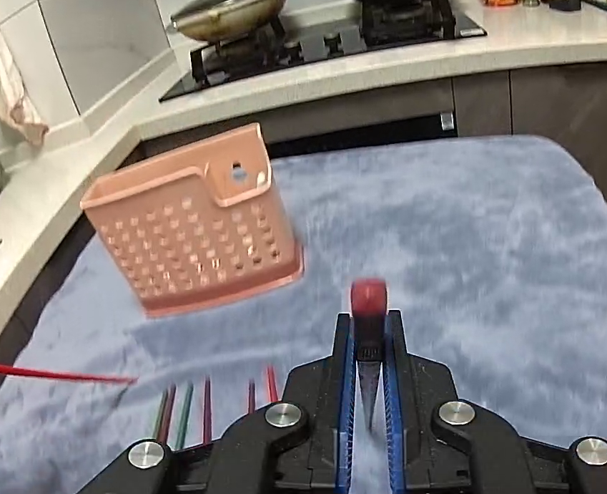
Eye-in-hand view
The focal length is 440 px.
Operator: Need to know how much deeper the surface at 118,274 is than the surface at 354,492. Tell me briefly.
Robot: That's about 294 millimeters.
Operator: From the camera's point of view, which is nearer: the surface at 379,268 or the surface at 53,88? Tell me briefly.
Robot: Looks like the surface at 379,268.
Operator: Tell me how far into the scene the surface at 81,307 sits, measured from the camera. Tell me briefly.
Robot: 523 millimeters, roughly.
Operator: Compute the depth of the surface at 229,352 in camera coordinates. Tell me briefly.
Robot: Close to 388 millimeters.
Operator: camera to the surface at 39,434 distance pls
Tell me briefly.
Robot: Estimated at 365 millimeters.
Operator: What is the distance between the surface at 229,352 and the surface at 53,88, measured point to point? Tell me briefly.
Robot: It comes to 856 millimeters.
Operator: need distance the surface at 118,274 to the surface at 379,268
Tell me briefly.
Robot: Best guess: 349 millimeters.
